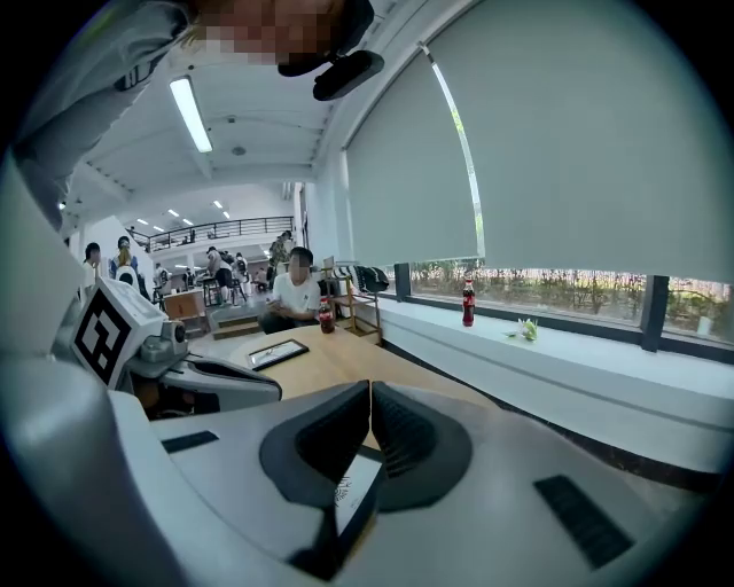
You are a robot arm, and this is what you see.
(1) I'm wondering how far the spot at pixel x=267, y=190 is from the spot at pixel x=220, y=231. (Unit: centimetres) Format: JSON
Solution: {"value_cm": 193.4}
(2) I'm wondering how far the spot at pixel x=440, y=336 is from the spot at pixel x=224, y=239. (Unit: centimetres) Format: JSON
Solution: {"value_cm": 634.5}
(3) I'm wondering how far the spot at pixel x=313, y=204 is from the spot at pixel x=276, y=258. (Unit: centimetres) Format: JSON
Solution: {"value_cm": 143.6}
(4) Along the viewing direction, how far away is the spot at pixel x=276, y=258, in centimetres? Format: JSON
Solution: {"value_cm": 355.7}
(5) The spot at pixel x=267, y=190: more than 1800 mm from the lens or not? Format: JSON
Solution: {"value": true}
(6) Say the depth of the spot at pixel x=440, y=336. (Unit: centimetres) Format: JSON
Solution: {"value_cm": 93.1}
